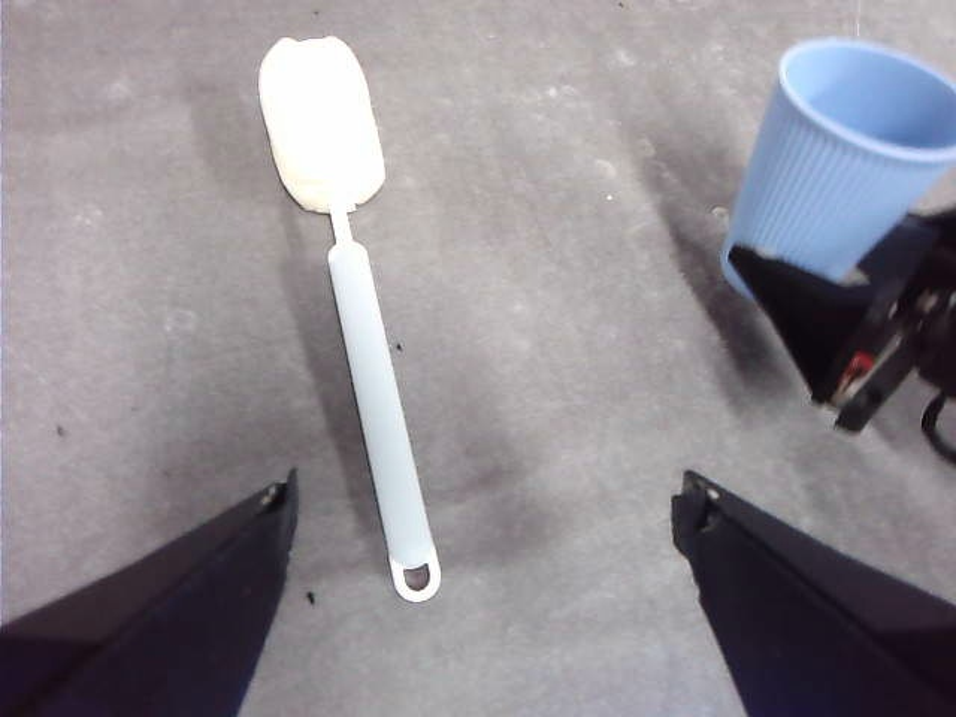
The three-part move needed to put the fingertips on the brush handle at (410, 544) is 3.3 cm left, 9.9 cm down and 12.2 cm forward.
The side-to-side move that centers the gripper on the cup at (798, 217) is 13.5 cm right.
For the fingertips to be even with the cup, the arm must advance 18.6 cm.
